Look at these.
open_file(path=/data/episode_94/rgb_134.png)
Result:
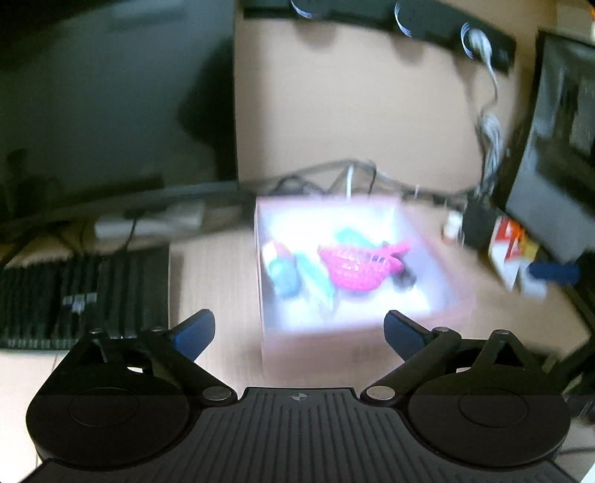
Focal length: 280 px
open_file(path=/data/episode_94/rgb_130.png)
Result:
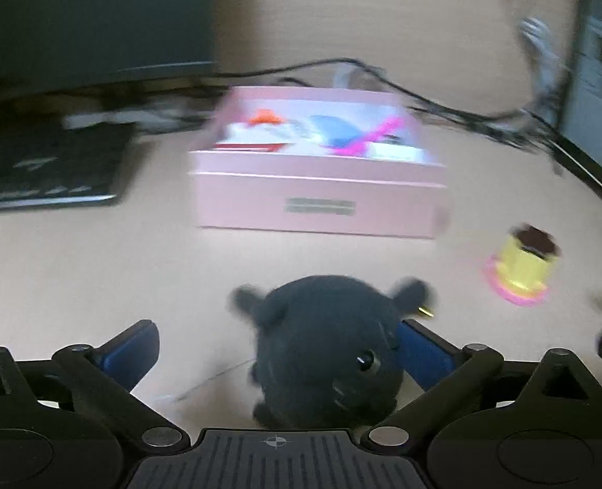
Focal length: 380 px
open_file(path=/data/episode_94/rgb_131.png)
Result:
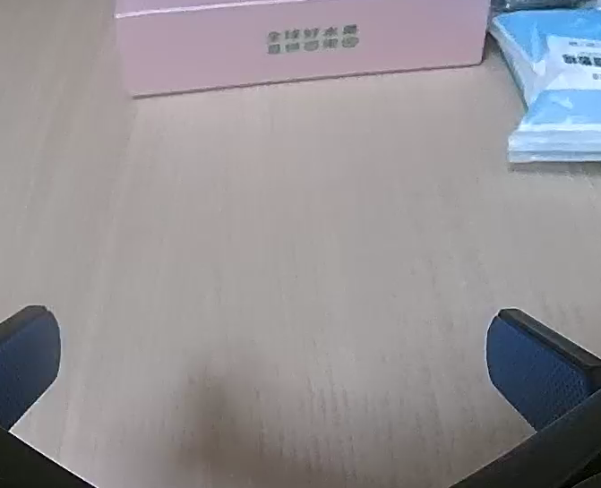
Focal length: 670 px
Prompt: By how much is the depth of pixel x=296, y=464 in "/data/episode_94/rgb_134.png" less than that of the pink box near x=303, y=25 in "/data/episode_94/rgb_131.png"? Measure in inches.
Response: 11.3 in

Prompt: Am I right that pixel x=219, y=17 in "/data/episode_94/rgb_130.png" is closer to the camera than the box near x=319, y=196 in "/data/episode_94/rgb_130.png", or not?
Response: No

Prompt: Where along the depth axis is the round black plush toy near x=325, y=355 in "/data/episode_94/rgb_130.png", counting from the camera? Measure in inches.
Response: About 5.5 in

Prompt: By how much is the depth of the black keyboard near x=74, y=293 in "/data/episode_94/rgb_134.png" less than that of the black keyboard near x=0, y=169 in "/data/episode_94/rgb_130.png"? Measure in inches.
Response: 3.6 in

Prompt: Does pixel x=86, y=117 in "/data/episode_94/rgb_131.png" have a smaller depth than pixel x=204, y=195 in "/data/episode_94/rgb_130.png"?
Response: No

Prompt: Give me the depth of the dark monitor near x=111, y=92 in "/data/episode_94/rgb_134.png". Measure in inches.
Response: About 8.2 in

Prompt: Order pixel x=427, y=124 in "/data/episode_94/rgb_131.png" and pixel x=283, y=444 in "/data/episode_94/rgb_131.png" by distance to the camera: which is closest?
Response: Pixel x=283, y=444 in "/data/episode_94/rgb_131.png"

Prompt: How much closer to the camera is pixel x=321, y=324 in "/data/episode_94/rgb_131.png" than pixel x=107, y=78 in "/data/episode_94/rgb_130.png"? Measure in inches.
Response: 5.3 in

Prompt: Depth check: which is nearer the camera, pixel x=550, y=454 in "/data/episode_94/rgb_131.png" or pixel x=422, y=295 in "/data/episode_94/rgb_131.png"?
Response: Pixel x=550, y=454 in "/data/episode_94/rgb_131.png"

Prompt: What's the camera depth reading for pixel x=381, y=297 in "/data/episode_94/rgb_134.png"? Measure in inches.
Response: About 12.1 in

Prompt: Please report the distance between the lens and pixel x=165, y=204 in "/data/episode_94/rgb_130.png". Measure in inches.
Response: About 13.4 in

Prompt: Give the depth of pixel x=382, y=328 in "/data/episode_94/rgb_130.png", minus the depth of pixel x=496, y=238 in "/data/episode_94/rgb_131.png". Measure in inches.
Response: -5.3 in

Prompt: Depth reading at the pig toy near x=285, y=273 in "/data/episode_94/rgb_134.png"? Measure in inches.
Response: About 10.4 in

